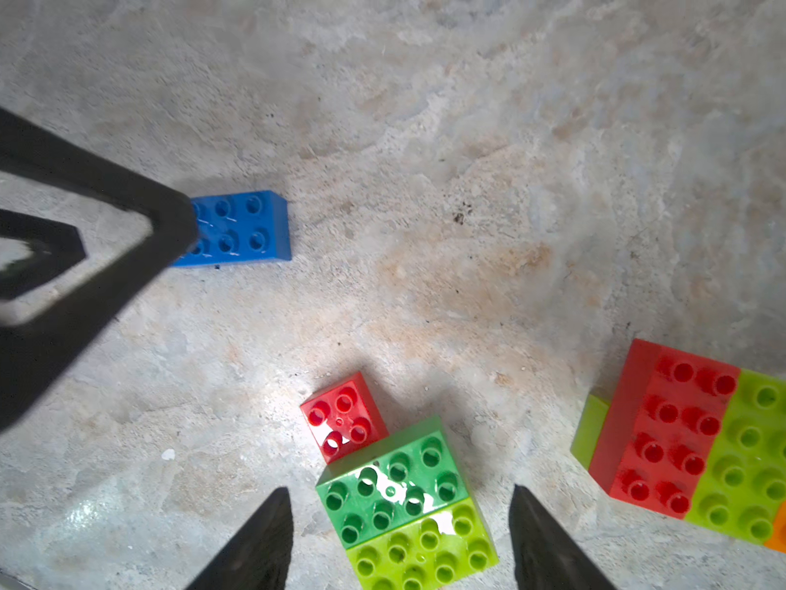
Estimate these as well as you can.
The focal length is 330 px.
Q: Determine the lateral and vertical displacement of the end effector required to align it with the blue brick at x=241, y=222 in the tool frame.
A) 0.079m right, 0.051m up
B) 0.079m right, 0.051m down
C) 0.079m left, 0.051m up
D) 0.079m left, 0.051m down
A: C)
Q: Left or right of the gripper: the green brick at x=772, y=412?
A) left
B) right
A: B)
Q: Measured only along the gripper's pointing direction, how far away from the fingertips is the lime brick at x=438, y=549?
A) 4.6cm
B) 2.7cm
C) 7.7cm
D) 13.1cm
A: B)
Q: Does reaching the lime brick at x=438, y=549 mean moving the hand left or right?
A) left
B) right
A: B)
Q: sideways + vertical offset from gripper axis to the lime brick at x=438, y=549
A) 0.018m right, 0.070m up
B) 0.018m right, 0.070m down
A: B)
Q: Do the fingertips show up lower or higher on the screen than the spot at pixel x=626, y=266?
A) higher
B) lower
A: B)
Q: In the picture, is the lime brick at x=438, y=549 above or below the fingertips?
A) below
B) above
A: A)
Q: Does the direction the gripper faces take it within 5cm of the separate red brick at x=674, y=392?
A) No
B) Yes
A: A)
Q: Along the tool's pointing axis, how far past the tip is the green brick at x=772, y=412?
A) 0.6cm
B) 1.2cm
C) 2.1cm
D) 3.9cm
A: D)
